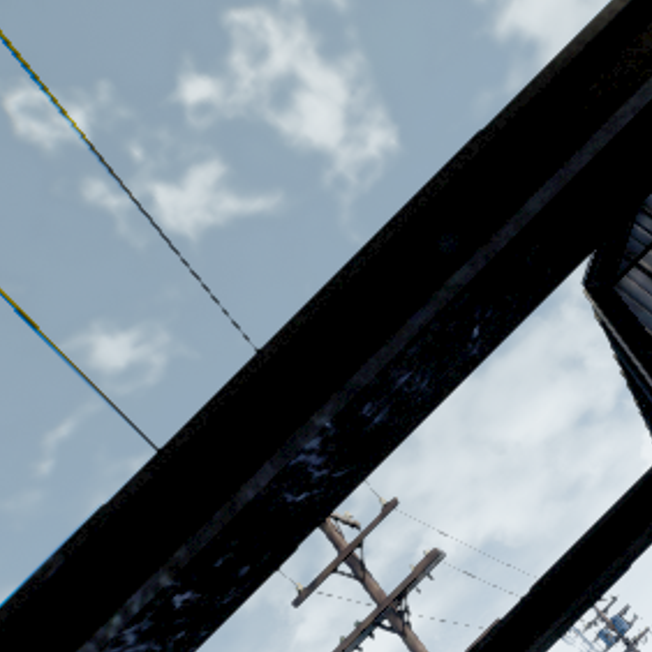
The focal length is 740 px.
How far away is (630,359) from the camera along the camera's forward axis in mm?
17753

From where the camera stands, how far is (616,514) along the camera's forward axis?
9.70 ft

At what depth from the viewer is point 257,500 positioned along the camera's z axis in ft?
3.74

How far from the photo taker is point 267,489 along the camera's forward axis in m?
1.14

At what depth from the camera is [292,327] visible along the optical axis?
1.23m
